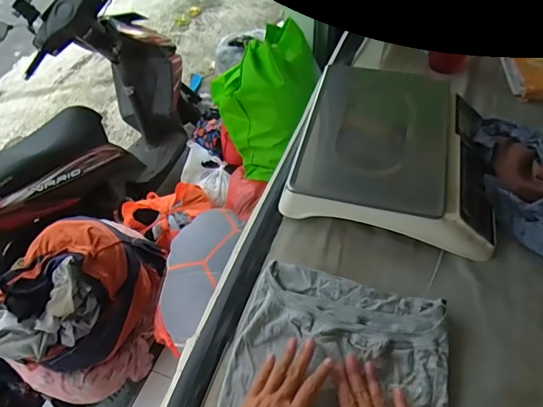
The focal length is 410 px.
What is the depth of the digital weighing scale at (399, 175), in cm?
68.5
